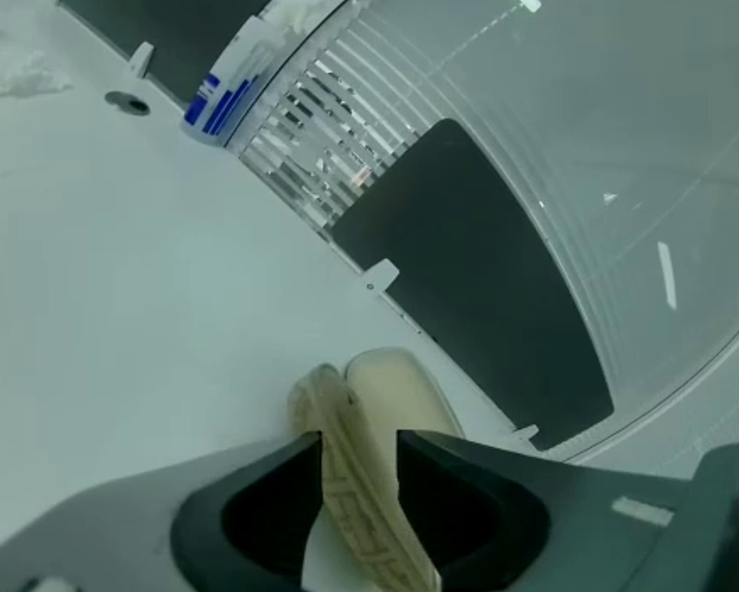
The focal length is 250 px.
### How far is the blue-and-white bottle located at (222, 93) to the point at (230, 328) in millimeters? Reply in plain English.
I'd say 327 mm.

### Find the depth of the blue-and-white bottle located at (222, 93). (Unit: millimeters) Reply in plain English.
Estimated at 267 mm.

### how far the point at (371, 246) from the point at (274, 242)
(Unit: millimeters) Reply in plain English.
Straight line: 146 mm.

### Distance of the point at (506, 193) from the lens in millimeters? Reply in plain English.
325 mm or so.

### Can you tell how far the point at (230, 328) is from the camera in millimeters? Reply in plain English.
That's 176 mm.

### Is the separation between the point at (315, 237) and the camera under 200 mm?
No

